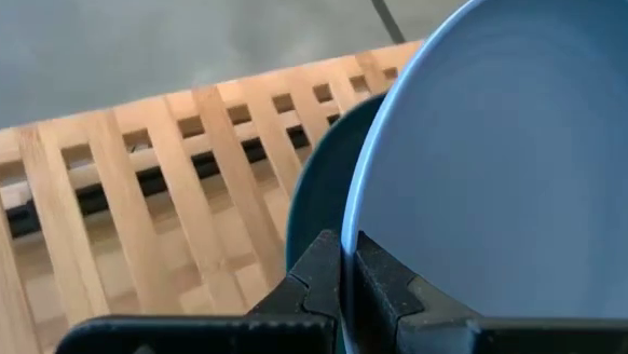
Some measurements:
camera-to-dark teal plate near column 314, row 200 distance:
6.3in
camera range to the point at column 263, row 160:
7.7in
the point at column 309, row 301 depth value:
2.4in
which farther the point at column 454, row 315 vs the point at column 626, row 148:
the point at column 626, row 148
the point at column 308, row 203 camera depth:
6.2in
